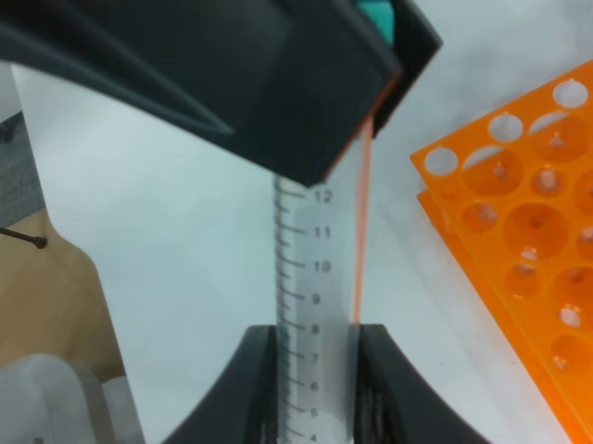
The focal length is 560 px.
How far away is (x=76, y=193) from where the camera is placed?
408 mm

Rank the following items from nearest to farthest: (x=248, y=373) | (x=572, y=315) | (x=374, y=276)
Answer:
(x=248, y=373) → (x=572, y=315) → (x=374, y=276)

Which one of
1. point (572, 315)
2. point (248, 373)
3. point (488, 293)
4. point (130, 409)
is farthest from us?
point (130, 409)

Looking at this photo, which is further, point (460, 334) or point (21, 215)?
point (21, 215)

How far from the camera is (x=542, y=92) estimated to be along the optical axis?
0.287m

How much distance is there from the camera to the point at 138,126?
16.23 inches

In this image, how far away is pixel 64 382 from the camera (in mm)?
625

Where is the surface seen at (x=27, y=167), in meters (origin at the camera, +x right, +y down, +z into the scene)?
(-0.734, -0.149, 1.543)

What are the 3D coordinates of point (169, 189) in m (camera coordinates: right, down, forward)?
(-0.089, -0.023, 0.388)

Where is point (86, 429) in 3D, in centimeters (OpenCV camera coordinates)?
(-22.0, 21.5, 59.1)

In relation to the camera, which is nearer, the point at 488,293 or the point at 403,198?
the point at 488,293

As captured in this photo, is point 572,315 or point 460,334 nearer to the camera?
point 572,315

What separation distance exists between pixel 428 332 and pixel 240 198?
145 millimetres

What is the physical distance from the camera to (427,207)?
0.325 meters

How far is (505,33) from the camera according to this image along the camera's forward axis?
0.348 m

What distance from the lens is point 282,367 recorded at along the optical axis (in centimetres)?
10.5

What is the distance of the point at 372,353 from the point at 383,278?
0.773ft

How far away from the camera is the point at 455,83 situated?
34.9cm

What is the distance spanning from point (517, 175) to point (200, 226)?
197 mm

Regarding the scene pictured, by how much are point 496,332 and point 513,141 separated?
0.101 meters

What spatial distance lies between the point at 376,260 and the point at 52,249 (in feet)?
4.198

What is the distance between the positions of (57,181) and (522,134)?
1.039ft

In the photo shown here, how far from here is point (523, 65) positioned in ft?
1.112
